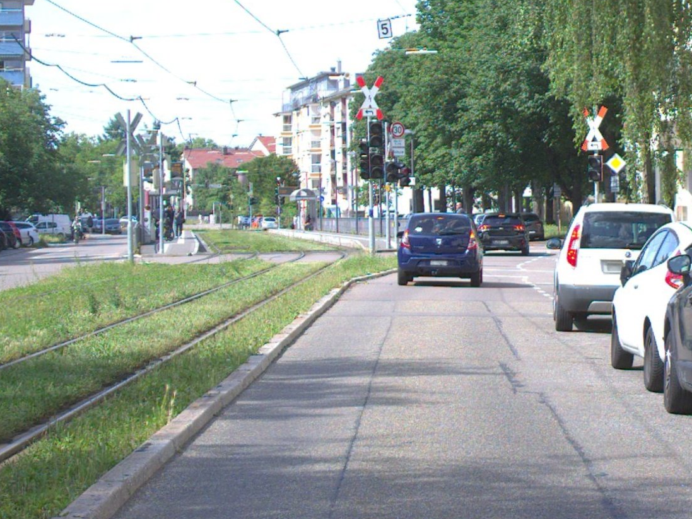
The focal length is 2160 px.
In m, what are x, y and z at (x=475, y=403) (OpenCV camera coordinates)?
(1.02, 1.13, 16.99)

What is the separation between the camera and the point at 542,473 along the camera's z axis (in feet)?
41.2

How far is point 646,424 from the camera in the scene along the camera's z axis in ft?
50.8

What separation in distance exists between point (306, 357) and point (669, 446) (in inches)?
343

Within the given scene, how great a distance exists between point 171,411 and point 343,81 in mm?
46010

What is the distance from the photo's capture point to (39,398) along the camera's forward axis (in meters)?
17.0

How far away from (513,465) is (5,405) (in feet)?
17.1

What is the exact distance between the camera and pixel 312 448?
1362cm

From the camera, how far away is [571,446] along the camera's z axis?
1402cm

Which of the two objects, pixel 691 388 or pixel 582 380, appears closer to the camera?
pixel 691 388

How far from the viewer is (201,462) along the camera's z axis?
1290 cm

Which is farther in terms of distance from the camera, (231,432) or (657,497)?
(231,432)

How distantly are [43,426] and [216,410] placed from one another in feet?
3.95

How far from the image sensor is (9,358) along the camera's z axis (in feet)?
70.7

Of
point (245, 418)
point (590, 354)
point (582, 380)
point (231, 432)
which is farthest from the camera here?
point (590, 354)

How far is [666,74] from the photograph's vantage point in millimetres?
38687

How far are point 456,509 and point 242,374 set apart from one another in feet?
26.5

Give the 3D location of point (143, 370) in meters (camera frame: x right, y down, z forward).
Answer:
(-1.89, 1.03, 20.25)

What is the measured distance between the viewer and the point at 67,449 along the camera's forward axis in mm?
13375

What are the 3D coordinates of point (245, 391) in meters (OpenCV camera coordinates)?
(-0.80, 1.05, 17.31)

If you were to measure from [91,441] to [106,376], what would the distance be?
5144mm

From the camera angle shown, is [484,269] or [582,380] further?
[484,269]

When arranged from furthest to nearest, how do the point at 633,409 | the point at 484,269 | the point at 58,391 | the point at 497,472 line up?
the point at 484,269
the point at 58,391
the point at 633,409
the point at 497,472
